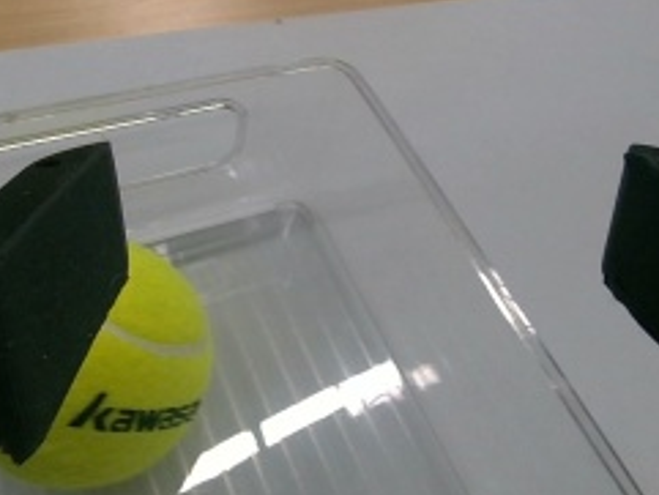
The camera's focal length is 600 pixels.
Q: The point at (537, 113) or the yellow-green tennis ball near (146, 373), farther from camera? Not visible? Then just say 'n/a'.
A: the point at (537, 113)
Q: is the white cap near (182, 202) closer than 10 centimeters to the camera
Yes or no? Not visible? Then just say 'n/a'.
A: n/a
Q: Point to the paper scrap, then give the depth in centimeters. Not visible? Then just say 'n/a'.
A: n/a
